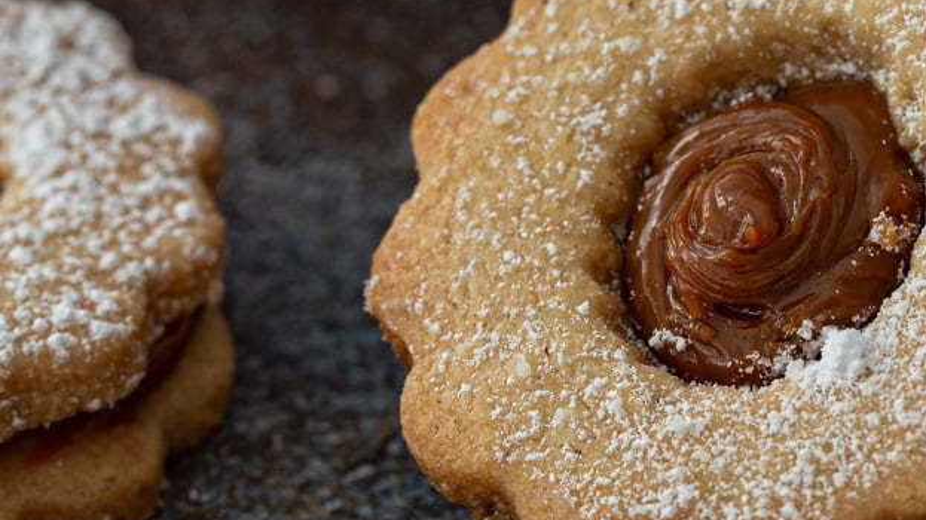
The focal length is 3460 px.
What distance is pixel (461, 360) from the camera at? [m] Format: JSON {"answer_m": 0.240}
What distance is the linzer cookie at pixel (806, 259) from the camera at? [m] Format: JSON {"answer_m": 0.239}
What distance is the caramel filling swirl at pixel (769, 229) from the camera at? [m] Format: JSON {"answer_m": 0.238}
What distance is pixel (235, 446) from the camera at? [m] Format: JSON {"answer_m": 0.261}
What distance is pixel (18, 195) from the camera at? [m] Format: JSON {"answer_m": 0.258}
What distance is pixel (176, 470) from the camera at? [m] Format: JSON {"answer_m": 0.259}
